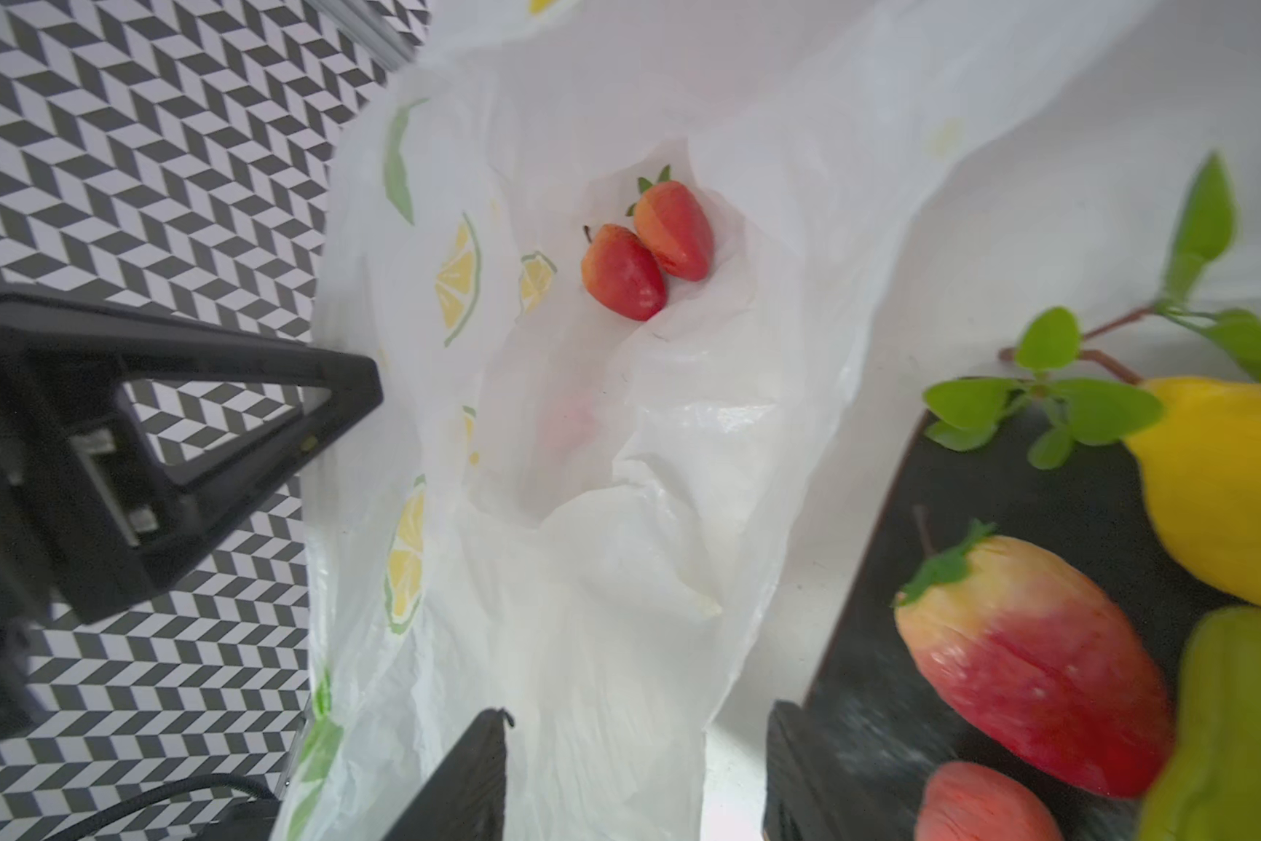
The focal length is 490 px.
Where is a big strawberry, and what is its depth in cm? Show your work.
Position in the image: (1025, 647)
Opposite edges: (989, 735), (1099, 589)
Size in the image = √((1099 - 989)² + (735 - 589)²) = 183 px
Physical size ≈ 5.0 cm
Depth = focal length · physical size / size in the image = 490 · 5.0 / 183 = 13.4 cm
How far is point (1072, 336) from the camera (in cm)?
15.3
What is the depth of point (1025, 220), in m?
0.211
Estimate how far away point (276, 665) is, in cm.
62.1
